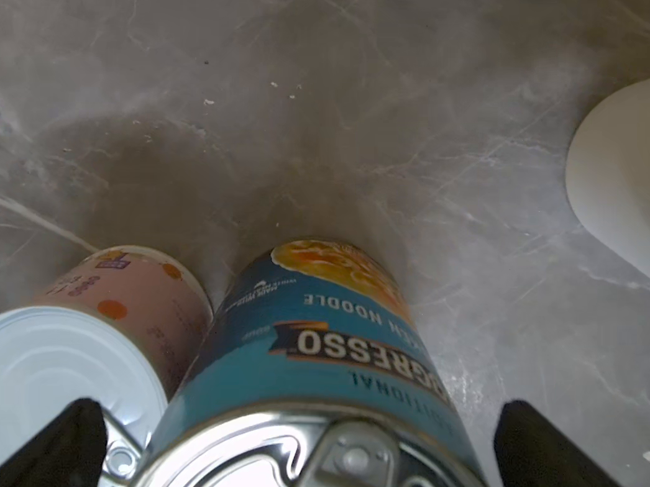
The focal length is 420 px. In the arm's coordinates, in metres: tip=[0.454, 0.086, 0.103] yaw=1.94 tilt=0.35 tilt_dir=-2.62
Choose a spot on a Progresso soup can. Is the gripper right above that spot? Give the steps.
Progresso soup can: pixel (309, 449)
Where the gripper would land: (289, 422)
Gap right in the picture ≈ 0.004 m
Gap up in the picture ≈ 0.005 m (measured in the arm's xy plane; from this camera angle, the point appears below the landing spot)
Picture right, in the arm's axes = (cos(yaw), sin(yaw)) = (cos(1.94), sin(1.94)) = (-0.361, 0.933)
Picture up, in the arm's axes = (-sin(yaw), cos(yaw)) = (-0.933, -0.361)
Move = gap right · picture right + gap up · picture up = 0.004 · (-0.361, 0.933) + 0.005 · (-0.933, -0.361) = (-0.006, 0.002) m
Target = tip + move = (0.454, 0.086) + (-0.006, 0.002) = (0.448, 0.088) m
Length of the move = √((-0.006)² + 0.002²) = 0.006 m
Lined up (within 0.02 m)? 0.006 < 0.02, so yes
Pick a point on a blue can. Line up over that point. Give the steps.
Blue can: pixel (314, 338)
Where the gripper would land: (289, 422)
Gap right in the picture ≈ 0.005 m
Gap up in the picture ≈ 0.016 m
Picture right, in the arm's axes = (cos(yaw), sin(yaw)) = (cos(1.94), sin(1.94)) = (-0.361, 0.933)
Picture up, in the arm's axes = (-sin(yaw), cos(yaw)) = (-0.933, -0.361)
Move = gap right · picture right + gap up · picture up = 0.005 · (-0.361, 0.933) + 0.016 · (-0.933, -0.361) = (-0.017, -0.001) m
Target = tip + move = (0.454, 0.086) + (-0.017, -0.001) = (0.437, 0.085) m
Length of the move = √((-0.017)² + (-0.001)²) = 0.017 m
Already lined up (within 0.02 m)? 0.017 < 0.02, so yes
